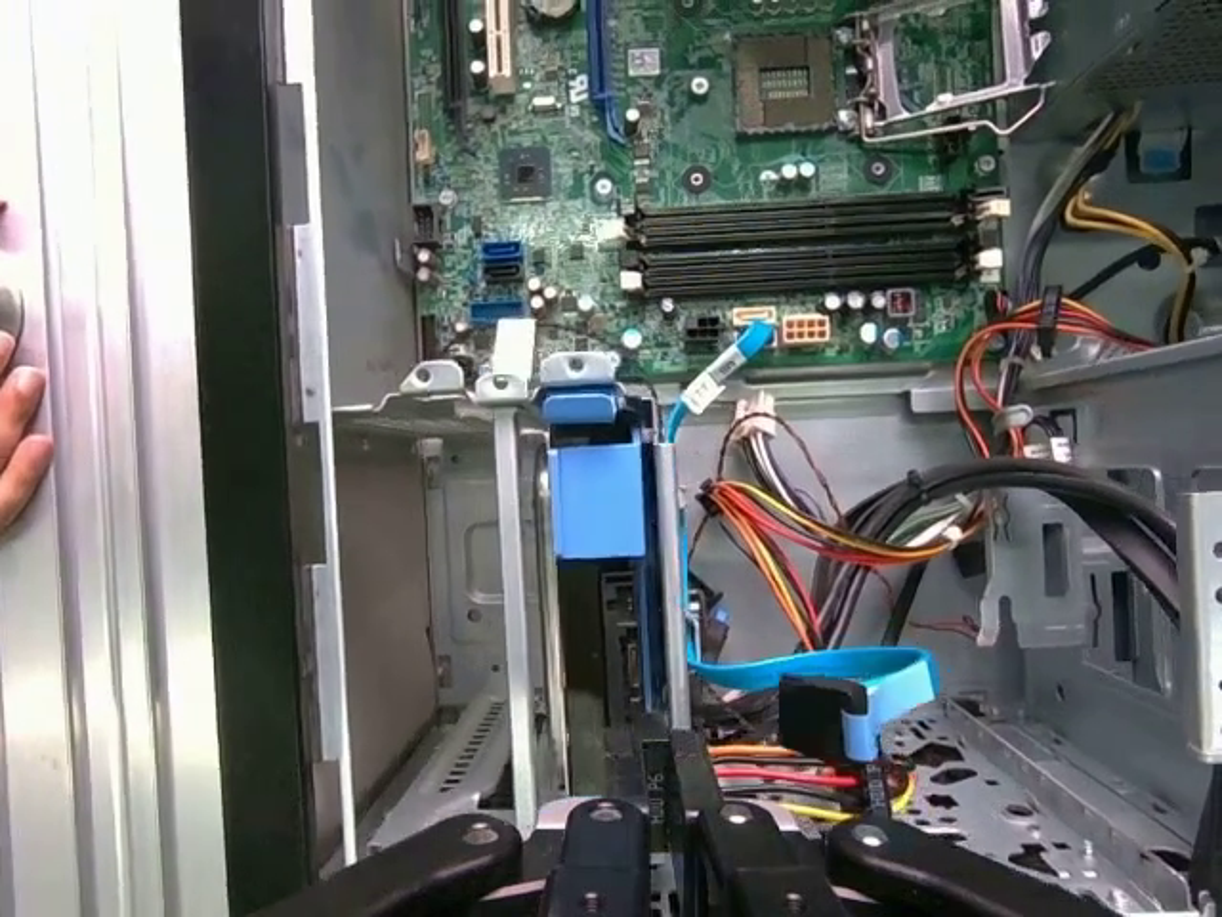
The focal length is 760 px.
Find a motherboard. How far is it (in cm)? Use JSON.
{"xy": [646, 176], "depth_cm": 31.3}
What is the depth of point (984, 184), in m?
0.31
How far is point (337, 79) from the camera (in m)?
0.25
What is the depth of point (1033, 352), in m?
0.29
